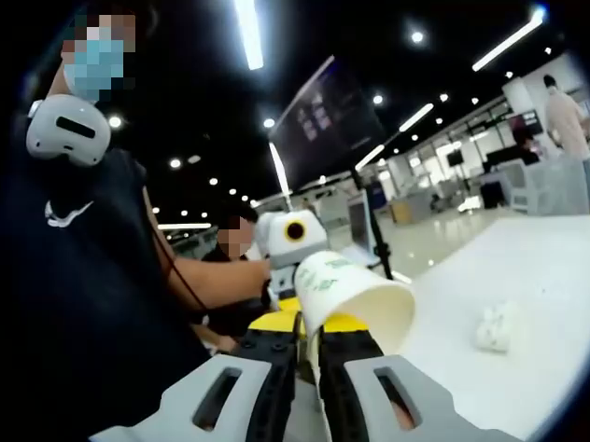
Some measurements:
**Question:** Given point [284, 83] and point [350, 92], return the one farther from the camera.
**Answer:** point [284, 83]

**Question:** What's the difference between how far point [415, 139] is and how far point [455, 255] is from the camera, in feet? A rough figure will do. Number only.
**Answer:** 15

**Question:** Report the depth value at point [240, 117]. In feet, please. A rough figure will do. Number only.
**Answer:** 8

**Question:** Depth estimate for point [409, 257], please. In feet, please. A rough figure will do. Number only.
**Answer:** 10

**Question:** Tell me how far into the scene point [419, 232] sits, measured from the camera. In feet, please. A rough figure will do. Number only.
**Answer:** 13

